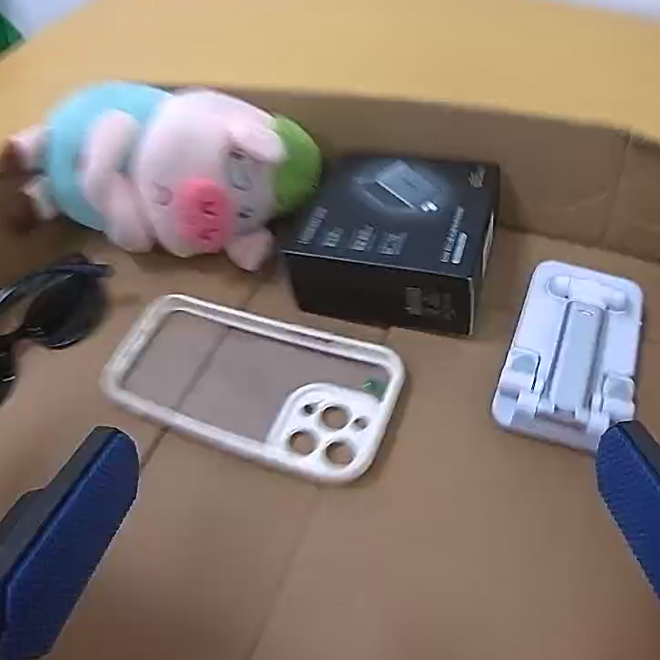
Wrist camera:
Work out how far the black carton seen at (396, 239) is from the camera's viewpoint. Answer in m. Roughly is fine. 0.28
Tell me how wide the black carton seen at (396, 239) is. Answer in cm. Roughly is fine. 11
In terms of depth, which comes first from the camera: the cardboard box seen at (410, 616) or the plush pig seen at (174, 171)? cardboard box
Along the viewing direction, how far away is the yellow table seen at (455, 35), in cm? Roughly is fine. 59
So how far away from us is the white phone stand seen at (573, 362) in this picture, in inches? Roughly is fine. 10
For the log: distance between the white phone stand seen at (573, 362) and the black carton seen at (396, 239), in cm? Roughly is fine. 11
